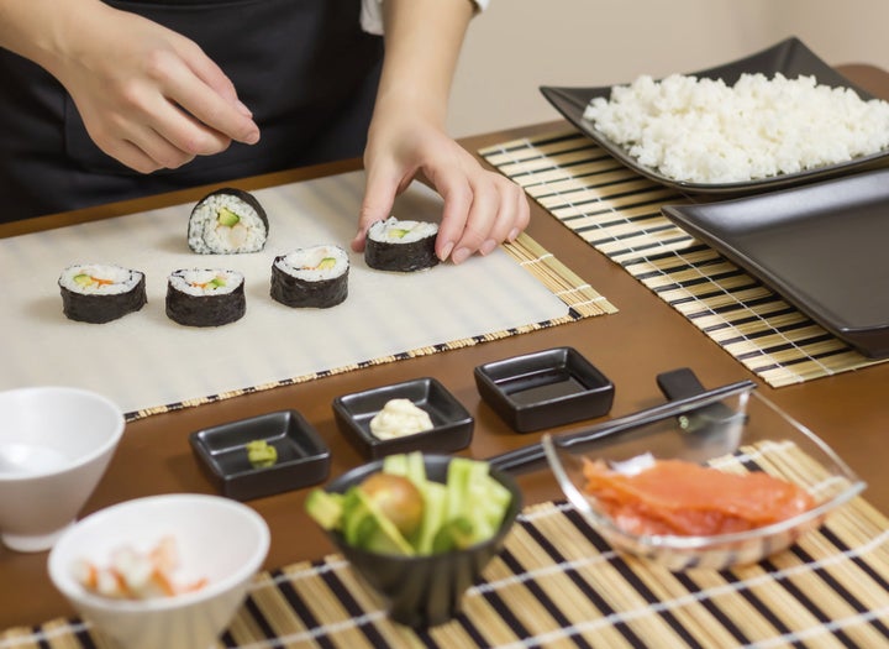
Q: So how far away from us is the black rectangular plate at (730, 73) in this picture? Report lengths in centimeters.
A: 142.3
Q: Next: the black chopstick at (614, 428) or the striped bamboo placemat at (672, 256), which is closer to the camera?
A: black chopstick
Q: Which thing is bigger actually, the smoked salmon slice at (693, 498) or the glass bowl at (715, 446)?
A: glass bowl
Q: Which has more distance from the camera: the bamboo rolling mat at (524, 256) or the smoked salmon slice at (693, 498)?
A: bamboo rolling mat
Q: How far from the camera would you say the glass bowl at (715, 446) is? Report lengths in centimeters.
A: 97.3
